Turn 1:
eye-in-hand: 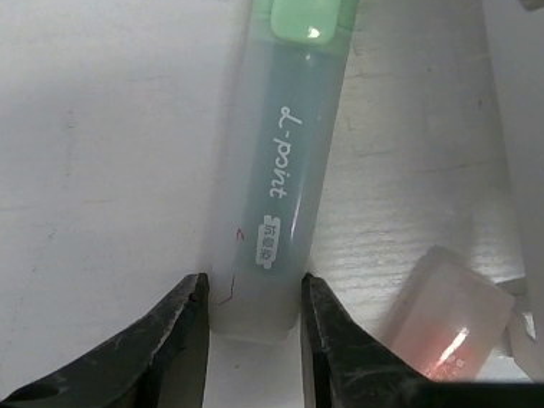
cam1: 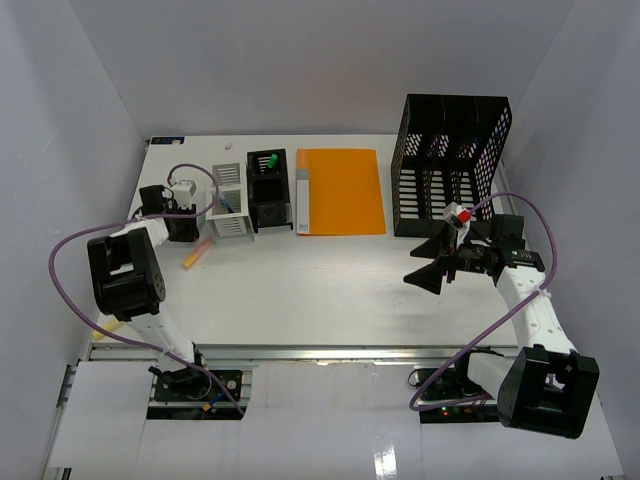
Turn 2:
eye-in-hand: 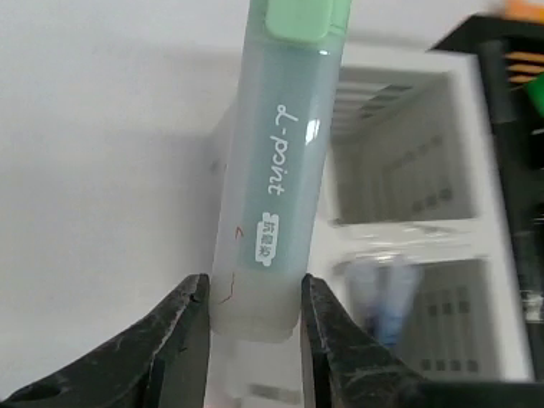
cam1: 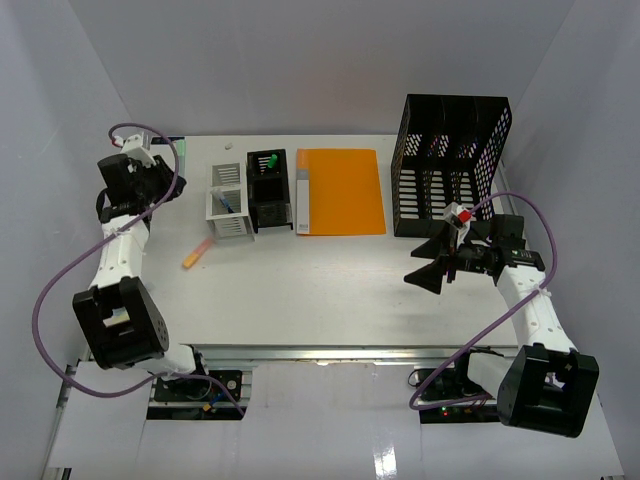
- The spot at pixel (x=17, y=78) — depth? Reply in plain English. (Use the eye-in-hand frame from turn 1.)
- Seen from the camera, the spot at pixel (x=17, y=78) lies at a depth of 14.0 cm.
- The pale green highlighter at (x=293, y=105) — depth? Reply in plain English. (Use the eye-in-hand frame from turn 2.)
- Looking through the camera, the pale green highlighter at (x=293, y=105) is about 13.5 cm away.
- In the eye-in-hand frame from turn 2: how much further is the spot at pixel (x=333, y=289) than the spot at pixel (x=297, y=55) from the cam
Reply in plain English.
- The spot at pixel (x=333, y=289) is farther from the camera than the spot at pixel (x=297, y=55) by 9.7 cm.
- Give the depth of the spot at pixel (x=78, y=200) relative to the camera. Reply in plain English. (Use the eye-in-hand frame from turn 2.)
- The range from the camera to the spot at pixel (x=78, y=200) is 33.5 cm.
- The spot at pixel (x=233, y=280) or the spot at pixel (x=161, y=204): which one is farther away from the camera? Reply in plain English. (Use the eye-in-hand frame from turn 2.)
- Comparing the spot at pixel (x=161, y=204) and the spot at pixel (x=233, y=280), the more distant object is the spot at pixel (x=161, y=204).
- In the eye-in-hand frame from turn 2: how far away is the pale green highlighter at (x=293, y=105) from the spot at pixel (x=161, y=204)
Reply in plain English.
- Measured in 3D, the distance from the spot at pixel (x=161, y=204) to the pale green highlighter at (x=293, y=105) is 22.9 cm.
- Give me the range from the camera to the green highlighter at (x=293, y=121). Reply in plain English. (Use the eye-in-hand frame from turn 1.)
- The camera sees the green highlighter at (x=293, y=121) at a depth of 13.3 cm.
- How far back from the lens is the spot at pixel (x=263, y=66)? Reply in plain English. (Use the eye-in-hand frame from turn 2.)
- From the look of it, the spot at pixel (x=263, y=66) is 13.3 cm from the camera.
